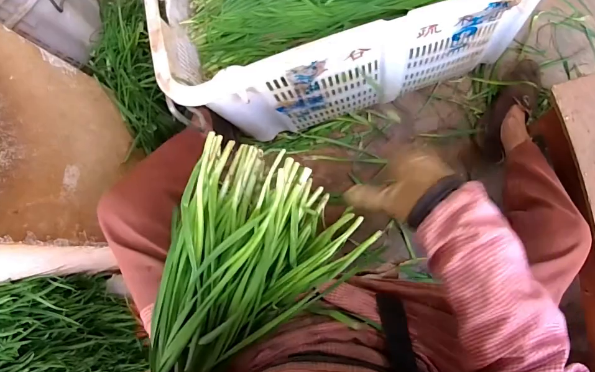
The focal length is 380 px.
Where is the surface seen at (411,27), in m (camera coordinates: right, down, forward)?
(0.166, -0.227, 0.498)

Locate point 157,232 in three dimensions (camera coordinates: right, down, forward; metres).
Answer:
(-0.170, 0.057, 0.442)

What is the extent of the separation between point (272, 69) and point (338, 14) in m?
0.194

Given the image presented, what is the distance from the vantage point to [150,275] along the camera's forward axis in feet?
1.430

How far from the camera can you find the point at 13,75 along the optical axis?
46.7 centimetres

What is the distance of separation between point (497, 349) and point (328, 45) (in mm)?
411

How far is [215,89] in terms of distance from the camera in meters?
0.513

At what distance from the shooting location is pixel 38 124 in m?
0.497

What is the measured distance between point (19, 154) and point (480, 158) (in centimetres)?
87.1

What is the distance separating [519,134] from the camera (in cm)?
65.2

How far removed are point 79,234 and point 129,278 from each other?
134mm

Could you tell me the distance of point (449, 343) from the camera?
0.400 m

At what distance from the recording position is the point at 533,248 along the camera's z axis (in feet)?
1.281

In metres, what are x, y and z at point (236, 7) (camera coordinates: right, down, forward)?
(-0.111, -0.329, 0.643)

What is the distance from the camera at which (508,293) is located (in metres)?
0.284

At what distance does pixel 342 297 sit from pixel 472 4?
1.421 ft

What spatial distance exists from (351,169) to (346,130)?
0.087 meters

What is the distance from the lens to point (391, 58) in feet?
1.860
